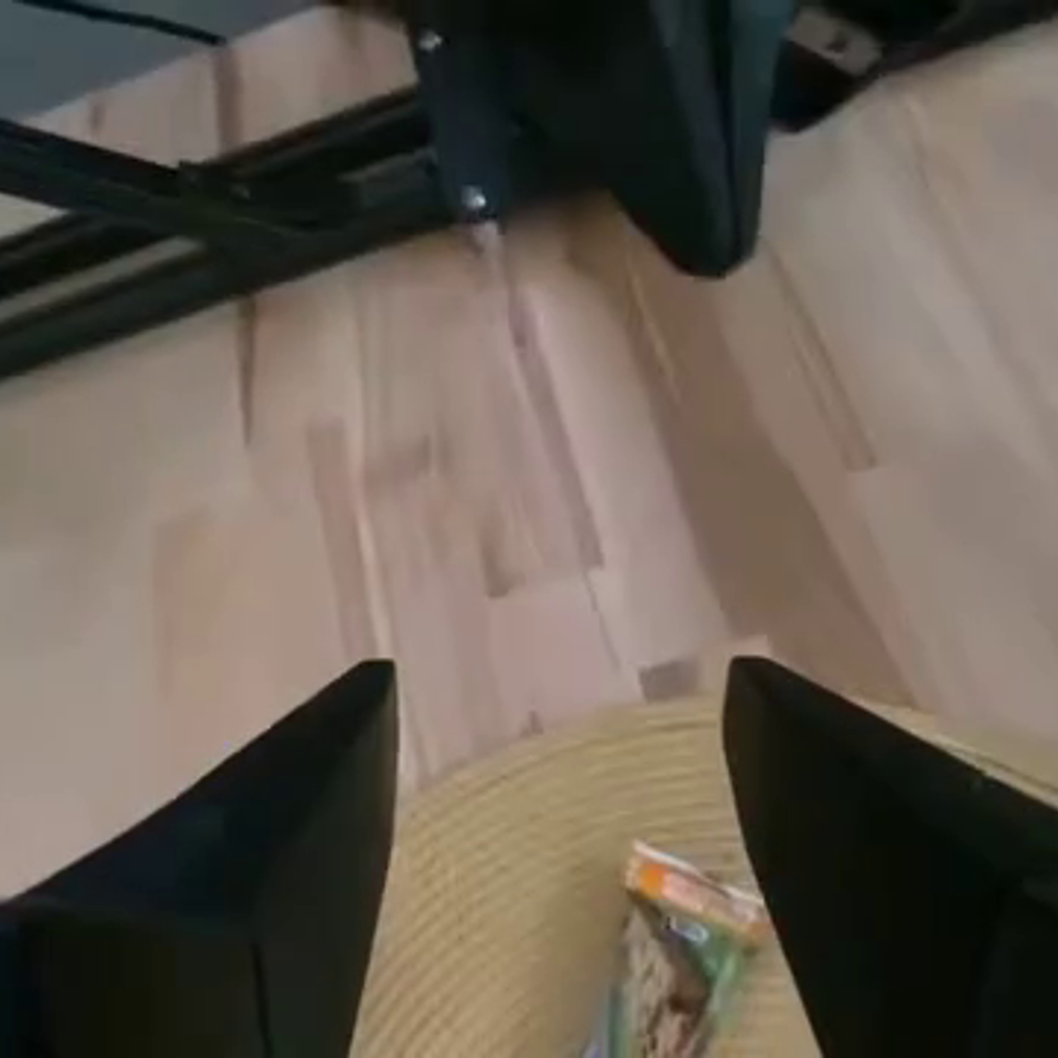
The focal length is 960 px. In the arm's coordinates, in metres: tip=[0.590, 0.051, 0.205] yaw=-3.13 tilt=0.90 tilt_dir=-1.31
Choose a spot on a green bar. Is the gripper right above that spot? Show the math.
Green bar: pixel (671, 938)
Going straight down, the gripper lands at: (715, 919)
Offset right in the image ≈ -0.013 m
Offset up in the image ≈ -0.005 m
Image right, in the arm's axes = (cos(yaw), sin(yaw)) = (cos(-3.13), sin(-3.13)) = (-1.000, -0.012)
Image up, in the arm's axes = (-sin(yaw), cos(yaw)) = (0.012, -1.000)
Move = offset right × image right + offset up × image up = -0.013 × (-1.000, -0.012) + (-0.005) × (0.012, -1.000) = (0.013, 0.005) m
New position = tip + move = (0.590, 0.051) + (0.013, 0.005) = (0.603, 0.056) m
Distance to move = √(0.013² + 0.005²) = 0.014 m
Lined up (within 0.02 m)? 0.014 < 0.02, so yes
